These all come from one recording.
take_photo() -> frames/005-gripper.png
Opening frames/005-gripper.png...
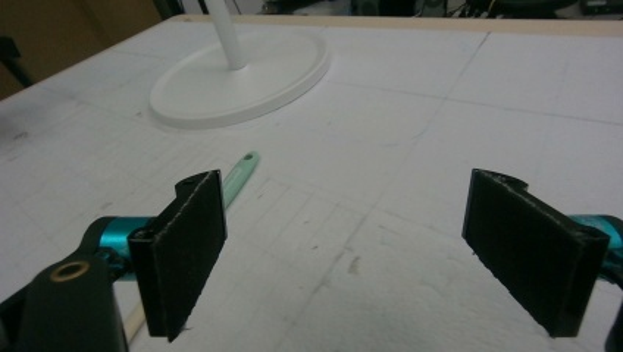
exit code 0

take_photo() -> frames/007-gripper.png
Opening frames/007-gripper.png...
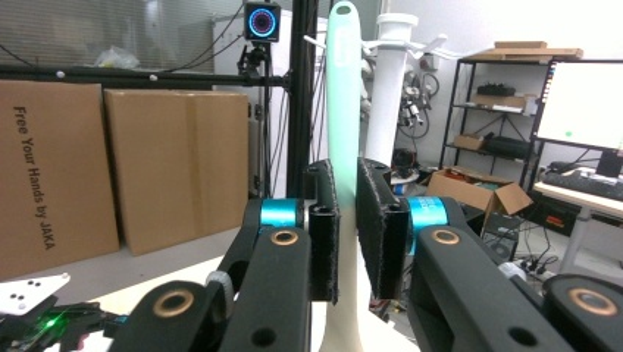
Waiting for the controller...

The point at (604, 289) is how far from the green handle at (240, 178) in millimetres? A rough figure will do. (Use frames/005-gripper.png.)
205 mm
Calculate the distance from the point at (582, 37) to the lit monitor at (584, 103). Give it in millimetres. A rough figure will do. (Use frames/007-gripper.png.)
1397 mm
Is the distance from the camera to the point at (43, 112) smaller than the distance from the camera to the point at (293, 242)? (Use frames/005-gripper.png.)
no
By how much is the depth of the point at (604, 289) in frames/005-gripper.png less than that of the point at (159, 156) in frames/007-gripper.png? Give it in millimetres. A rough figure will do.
1655 mm
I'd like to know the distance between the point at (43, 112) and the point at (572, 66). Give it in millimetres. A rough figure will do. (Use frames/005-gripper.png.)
588 mm
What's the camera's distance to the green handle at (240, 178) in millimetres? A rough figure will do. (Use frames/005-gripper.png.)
231 mm
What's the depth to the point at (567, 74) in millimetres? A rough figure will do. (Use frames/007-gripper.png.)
1361 mm
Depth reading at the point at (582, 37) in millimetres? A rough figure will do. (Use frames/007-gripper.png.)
2268 mm
